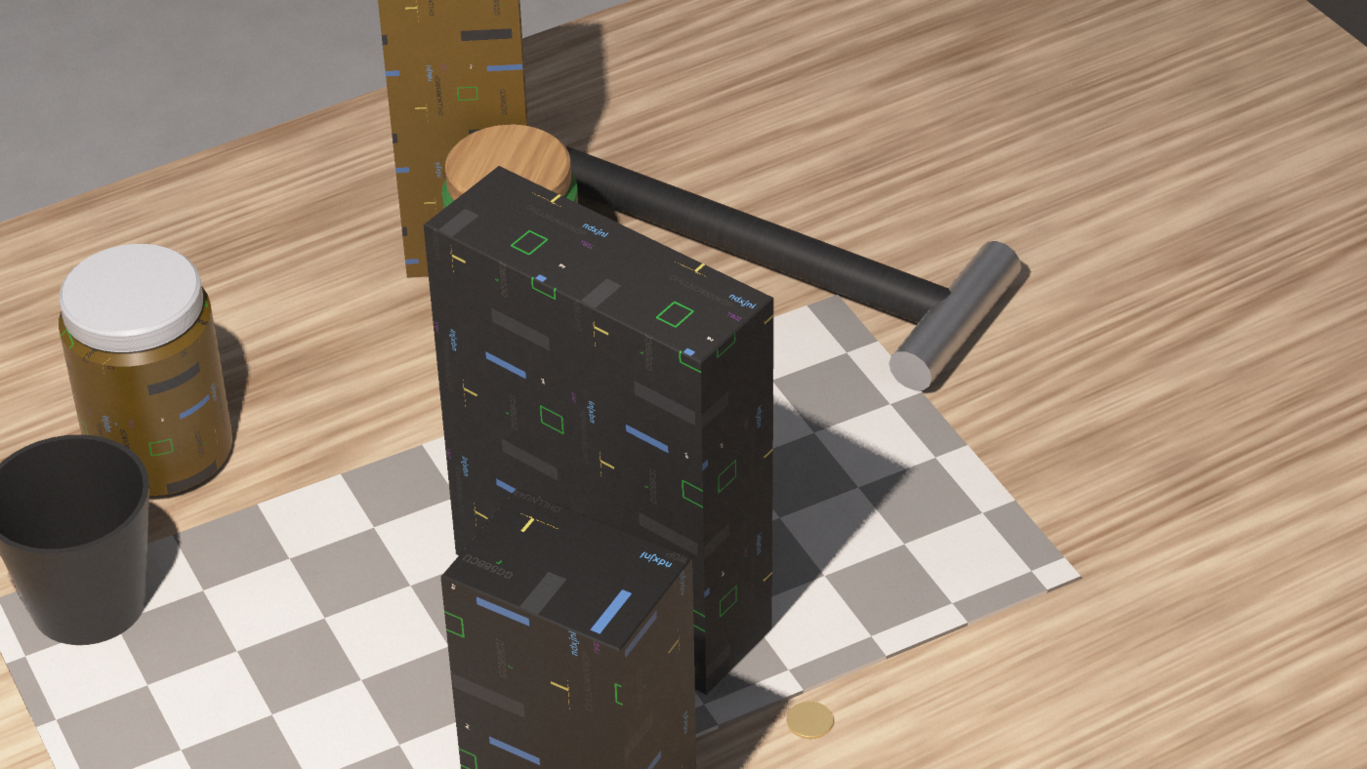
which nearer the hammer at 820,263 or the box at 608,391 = The box.
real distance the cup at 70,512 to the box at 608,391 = 0.33 m.
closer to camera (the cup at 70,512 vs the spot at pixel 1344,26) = The cup at 70,512.
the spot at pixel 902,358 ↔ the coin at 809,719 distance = 0.25 m.
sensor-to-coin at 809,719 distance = 1.47 m.
